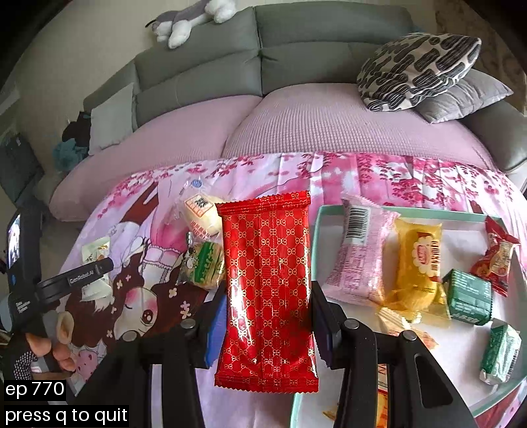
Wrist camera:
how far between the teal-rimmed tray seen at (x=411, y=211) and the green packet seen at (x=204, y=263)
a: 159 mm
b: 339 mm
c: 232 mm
c
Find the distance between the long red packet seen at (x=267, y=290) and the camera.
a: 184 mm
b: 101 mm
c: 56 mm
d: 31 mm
b
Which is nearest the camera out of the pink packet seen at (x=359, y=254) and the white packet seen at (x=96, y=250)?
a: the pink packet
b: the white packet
a
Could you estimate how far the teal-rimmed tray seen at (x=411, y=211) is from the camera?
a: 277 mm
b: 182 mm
b
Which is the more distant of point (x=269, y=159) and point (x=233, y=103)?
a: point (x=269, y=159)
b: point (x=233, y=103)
b
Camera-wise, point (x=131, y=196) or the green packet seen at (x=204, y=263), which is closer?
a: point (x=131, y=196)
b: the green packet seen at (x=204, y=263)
b
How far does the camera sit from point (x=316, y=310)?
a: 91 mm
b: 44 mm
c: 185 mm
a
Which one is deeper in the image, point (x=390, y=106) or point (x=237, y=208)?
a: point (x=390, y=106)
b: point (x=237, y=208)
a
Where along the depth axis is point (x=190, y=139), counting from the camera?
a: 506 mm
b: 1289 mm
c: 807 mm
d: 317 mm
a
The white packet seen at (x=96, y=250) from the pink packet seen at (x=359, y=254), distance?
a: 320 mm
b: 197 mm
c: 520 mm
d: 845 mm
a
